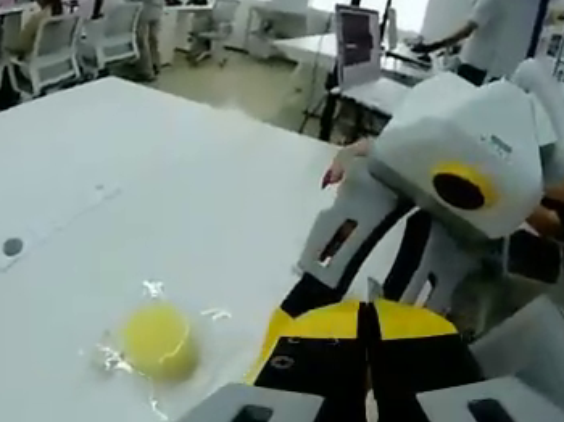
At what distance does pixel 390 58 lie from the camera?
158.7cm

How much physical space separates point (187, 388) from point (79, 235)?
11.58 inches

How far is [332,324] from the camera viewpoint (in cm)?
10.0

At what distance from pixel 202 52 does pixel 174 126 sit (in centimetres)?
410.5

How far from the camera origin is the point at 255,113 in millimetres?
3093

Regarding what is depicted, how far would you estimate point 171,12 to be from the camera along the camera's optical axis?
3.649 meters

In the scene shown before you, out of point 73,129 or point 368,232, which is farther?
point 73,129

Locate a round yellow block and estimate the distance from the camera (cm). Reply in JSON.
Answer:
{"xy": [158, 337], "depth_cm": 33.0}

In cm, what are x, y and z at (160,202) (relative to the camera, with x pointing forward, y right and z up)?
(57.7, -21.5, 0.7)

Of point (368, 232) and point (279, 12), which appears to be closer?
point (368, 232)

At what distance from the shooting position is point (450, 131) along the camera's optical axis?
0.106 meters

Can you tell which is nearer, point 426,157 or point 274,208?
point 426,157

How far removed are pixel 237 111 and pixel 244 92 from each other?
0.629m

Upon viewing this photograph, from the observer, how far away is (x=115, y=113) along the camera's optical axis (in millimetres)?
849

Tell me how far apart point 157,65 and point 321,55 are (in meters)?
2.388

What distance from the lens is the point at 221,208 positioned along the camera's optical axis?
0.590m

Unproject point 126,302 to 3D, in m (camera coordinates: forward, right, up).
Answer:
(0.401, -0.205, -0.124)

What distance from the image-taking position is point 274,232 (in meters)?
0.556
